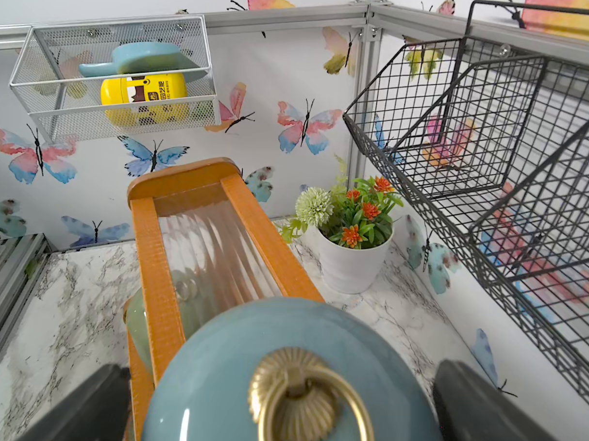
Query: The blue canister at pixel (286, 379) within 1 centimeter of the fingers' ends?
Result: No.
